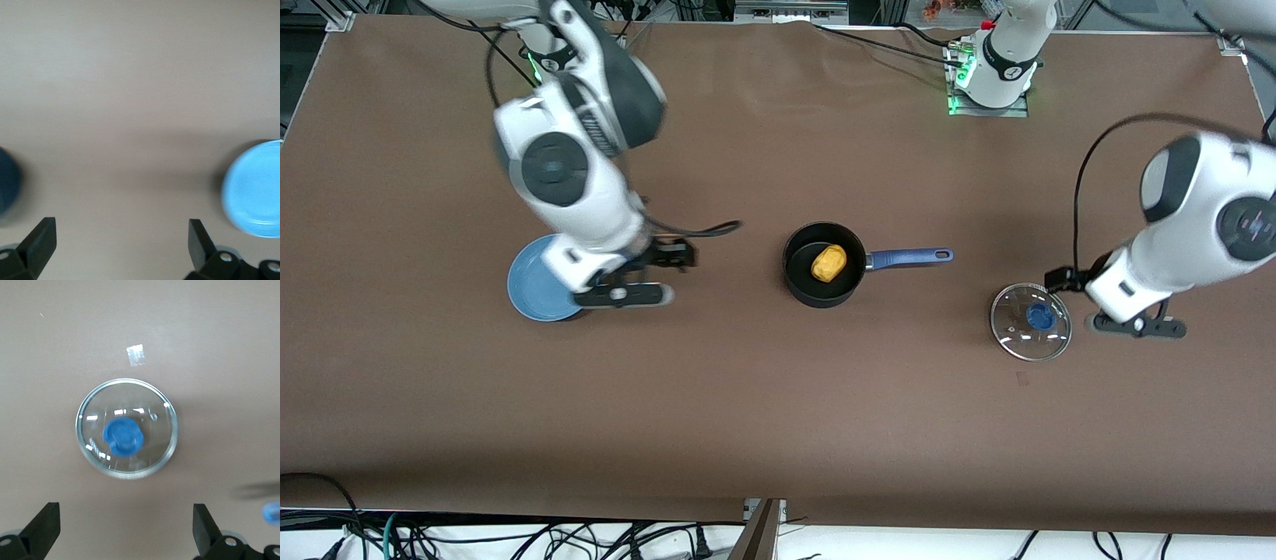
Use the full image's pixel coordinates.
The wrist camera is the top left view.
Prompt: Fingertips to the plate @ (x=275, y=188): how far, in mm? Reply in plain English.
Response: From the fingertips, the distance to the plate @ (x=275, y=188) comes to 397 mm.

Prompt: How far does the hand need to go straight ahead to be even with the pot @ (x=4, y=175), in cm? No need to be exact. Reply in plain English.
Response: Along where the gripper points, the separation between its tips and the pot @ (x=4, y=175) is 23 cm.

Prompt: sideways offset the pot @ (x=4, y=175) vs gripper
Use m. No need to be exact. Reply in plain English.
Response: I need to move sideways to line up with the pot @ (x=4, y=175), and the move is 0.22 m to the left.

